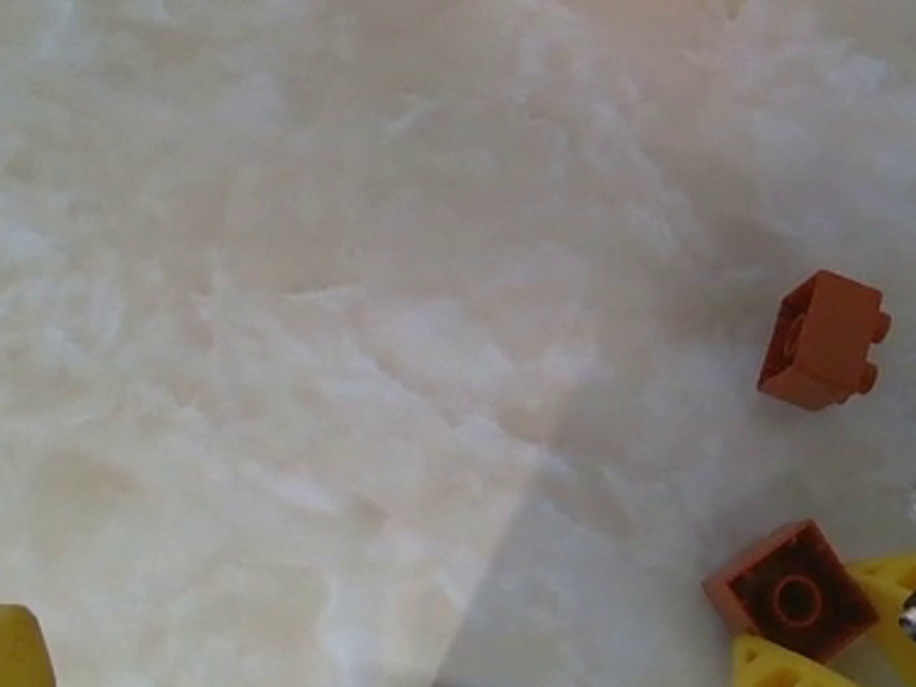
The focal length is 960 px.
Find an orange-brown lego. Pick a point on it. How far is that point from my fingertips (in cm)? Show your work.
Where the fingertips would meet: at (525, 662), depth: about 9.4 cm
Orange-brown lego: at (817, 364), depth: about 26.3 cm
Ahead = object depth - fingertip depth = 26.3 - 9.4 = 16.9 cm
Right of the fingertips: about 8.2 cm
Down from the fingertips: about -2.0 cm
Total distance = sqrt(ahead^2 + right^2 + down^2) = sqrt(16.9^2 + 8.2^2 + (-2.0)^2) = 18.9 cm
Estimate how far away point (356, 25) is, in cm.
31.4
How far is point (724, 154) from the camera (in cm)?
31.3
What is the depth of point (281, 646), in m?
0.26
